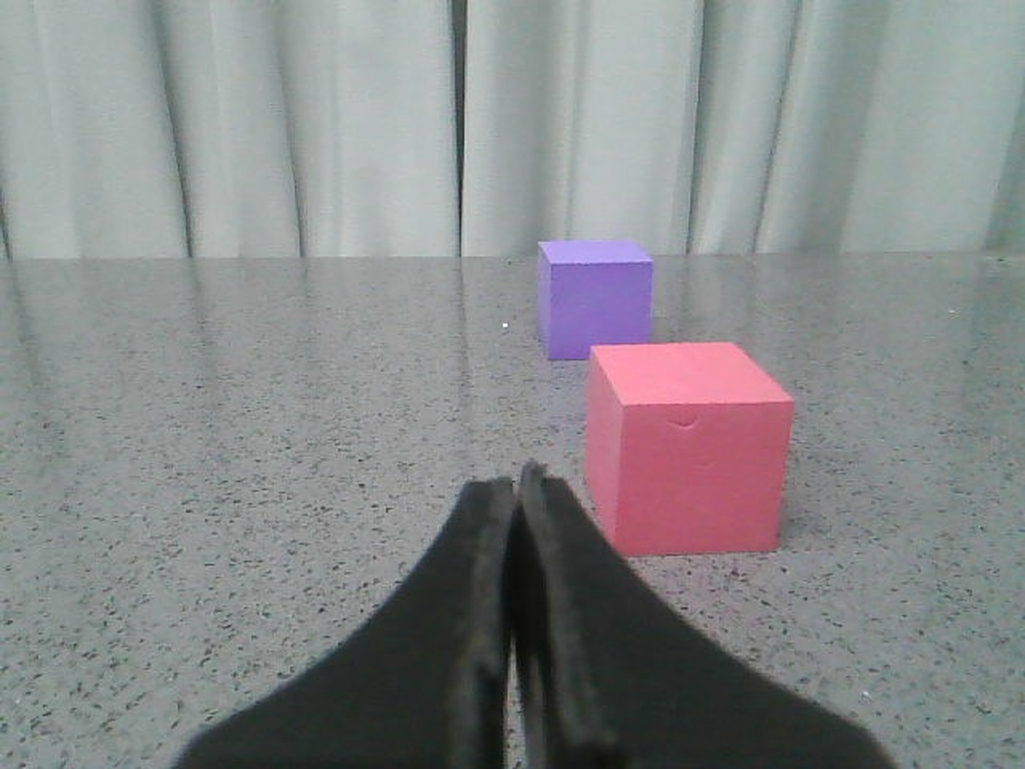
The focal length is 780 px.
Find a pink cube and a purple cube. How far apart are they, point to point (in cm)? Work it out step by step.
Pink cube: pixel (689, 423), depth ≈ 26.7 cm
Purple cube: pixel (593, 281), depth ≈ 45.3 cm
Difference across the image ≈ 6.6 cm
Depth difference = 45.3 - 26.7 = 18.6 cm
Distance = √(difference across the image² + depth difference²) = √(6.6² + 18.6²) = 19.7 cm
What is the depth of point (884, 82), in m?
0.704
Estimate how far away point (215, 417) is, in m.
0.396
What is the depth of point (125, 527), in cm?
30.2
